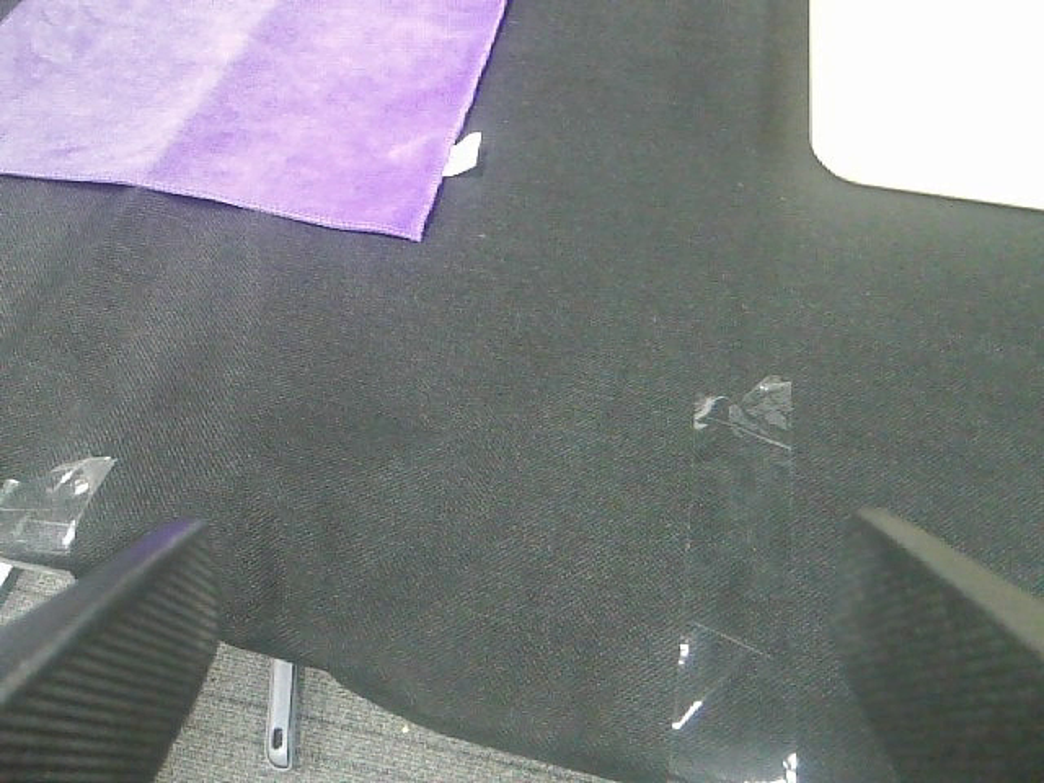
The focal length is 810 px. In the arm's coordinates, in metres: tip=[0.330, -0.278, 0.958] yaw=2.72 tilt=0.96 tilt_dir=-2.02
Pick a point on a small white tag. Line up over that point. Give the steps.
Small white tag: at (462, 162)
Spot straight below the gripper: (482, 778)
Error right in the picture: about -0.018 m
Error up in the picture: about 0.312 m
Picture right, in the arm's axes = (cos(yaw), sin(yaw)) = (cos(2.72), sin(2.72)) = (-0.912, 0.409)
Picture up, in the arm's axes = (-sin(yaw), cos(yaw)) = (-0.409, -0.912)
Move = error right * picture right + error up * picture up = -0.018 * (-0.912, 0.409) + 0.312 * (-0.409, -0.912) = (-0.111, -0.292) m
Target = tip + move = (0.330, -0.278) + (-0.111, -0.292) = (0.219, -0.570) m
Distance to move = sqrt((-0.111)^2 + (-0.292)^2) = 0.312 m
Lined up before moving (within 0.02 m)? 0.312 >= 0.02, so no
